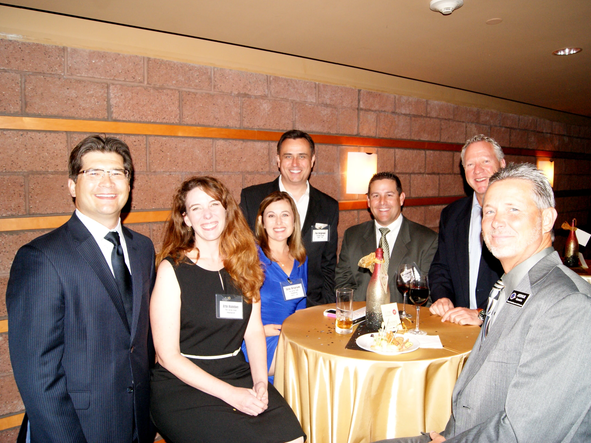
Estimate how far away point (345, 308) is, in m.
1.952
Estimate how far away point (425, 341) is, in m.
1.818
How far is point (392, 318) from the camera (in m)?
1.816
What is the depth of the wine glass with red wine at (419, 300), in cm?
189.7
